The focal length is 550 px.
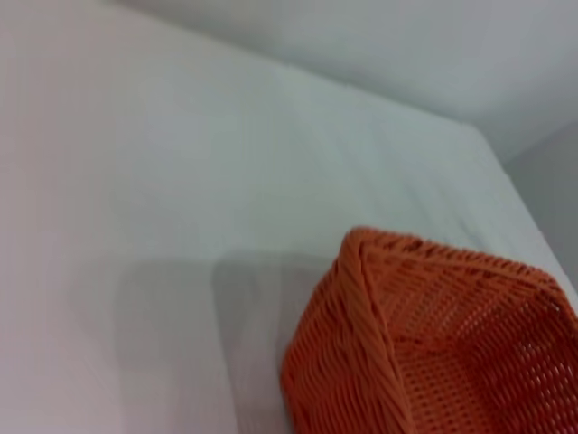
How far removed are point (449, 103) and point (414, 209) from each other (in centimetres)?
23.8

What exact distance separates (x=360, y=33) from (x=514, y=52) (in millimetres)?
244

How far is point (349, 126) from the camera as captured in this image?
0.555 m

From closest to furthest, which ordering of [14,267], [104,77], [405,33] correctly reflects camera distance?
[14,267] → [104,77] → [405,33]

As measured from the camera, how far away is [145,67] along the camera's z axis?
1.322 feet

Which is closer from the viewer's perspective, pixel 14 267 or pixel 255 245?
pixel 14 267

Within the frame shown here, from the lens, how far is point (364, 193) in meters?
0.507

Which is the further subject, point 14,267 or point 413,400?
point 413,400

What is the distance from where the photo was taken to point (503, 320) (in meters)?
0.439

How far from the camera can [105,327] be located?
0.931ft

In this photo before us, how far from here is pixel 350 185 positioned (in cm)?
49.9

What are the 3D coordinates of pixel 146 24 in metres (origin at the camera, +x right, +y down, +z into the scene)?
(-0.105, -0.150, 0.428)

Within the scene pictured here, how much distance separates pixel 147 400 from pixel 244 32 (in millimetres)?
330

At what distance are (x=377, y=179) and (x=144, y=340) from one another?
1.024 feet

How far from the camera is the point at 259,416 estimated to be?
1.049 ft

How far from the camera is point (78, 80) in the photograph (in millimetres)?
355

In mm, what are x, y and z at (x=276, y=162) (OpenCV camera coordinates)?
(-5, -46, 445)

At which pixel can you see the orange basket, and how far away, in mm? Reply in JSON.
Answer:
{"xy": [424, 344], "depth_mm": 428}
